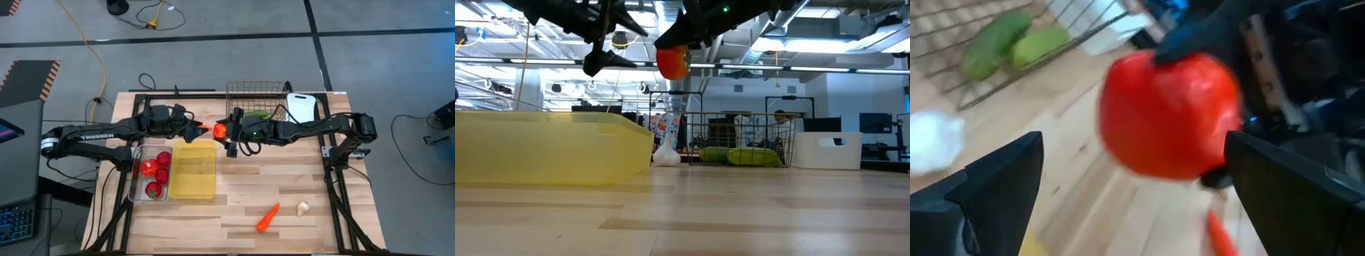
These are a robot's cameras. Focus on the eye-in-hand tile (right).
viewer distance to the tomato at pixel (1168, 114) = 5.5 inches
